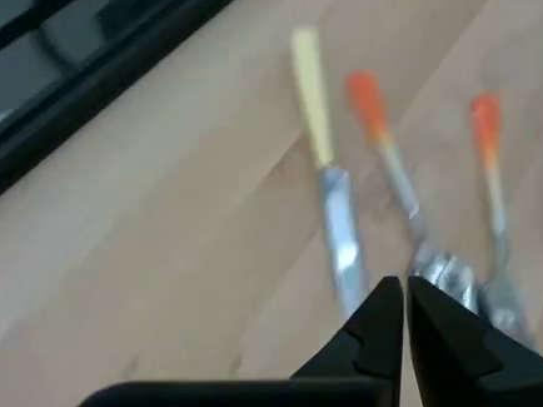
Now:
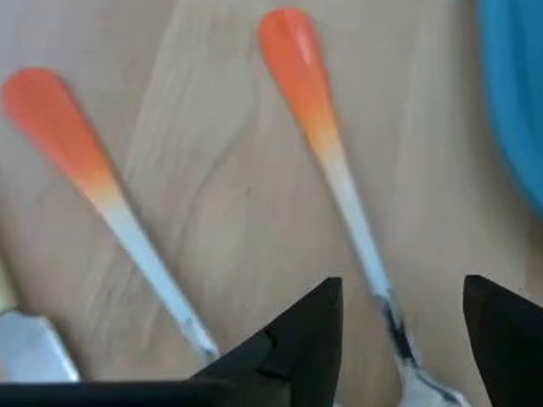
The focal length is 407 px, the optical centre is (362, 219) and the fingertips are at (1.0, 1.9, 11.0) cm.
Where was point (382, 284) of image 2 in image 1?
[501, 226]
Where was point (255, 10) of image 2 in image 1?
[474, 88]
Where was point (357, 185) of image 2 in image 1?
[501, 182]
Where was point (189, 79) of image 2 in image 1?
[433, 105]
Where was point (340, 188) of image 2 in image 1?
[492, 182]
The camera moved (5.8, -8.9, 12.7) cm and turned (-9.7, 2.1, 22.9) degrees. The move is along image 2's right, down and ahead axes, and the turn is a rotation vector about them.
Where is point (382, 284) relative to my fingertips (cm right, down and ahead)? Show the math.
Match in image 1: (501, 226)
Lens distortion: small
Corrected for the turn = (501, 226) rotated by (9.7, -2.1, -22.9) degrees = (466, 106)
Shift in y = 106 − 284 = -178 px
Pixels from centre = 106 − 219 = -113 px
Depth = (focal length × move down − pixels from centre × move ahead) ÷ shift = (407 × (-8.9) − (-113) × 12.7) ÷ (-178) = (-3622.3 − (-1435.1)) ÷ (-178) = -2187.2 ÷ (-178) = 12.3 cm
Right of the camera = (x − centre x) × depth ÷ focal length = (382 − 362) × 12.3 ÷ 407 = 0.6 cm
Down from the camera = (y − centre y) × depth ÷ focal length = (284 − 219) × 12.3 ÷ 407 = 2.0 cm
From the fingertips = (right, down, depth) − fingertips = (0.6, 2.0, 12.3) − (1.0, 1.9, 11.0) = (-0.4, 0.1, 1.3) cm
If I closed now, would that point be between the fingertips? maybe
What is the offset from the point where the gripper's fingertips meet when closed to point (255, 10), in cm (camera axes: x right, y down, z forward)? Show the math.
Match in image 1: (474, 88)
Lens distortion: small
Corrected for the turn = (474, 88) rotated by (9.7, -2.1, -22.9) degrees = (389, -24)
Shift in x = 389 − 255 = 134 px
Pixels from centre = 389 − 362 = 27 px
Depth = (focal length × move right − pixels from centre × move ahead) ÷ shift = (407 × 5.8 − 27 × 12.7) ÷ 134 = (2360.6 − 342.9) ÷ 134 = 2017.7 ÷ 134 = 15.1 cm
Right of the camera = (x − centre x) × depth ÷ focal length = (255 − 362) × 15.1 ÷ 407 = -4.0 cm
Down from the camera = (y − centre y) × depth ÷ focal length = (10 − 219) × 15.1 ÷ 407 = -7.8 cm
From the fingertips = (right, down, depth) − fingertips = (-4.0, -7.8, 15.1) − (1.0, 1.9, 11.0) = (-5.0, -9.7, 4.1) cm
If I closed now, would that point be between the fingertips? no
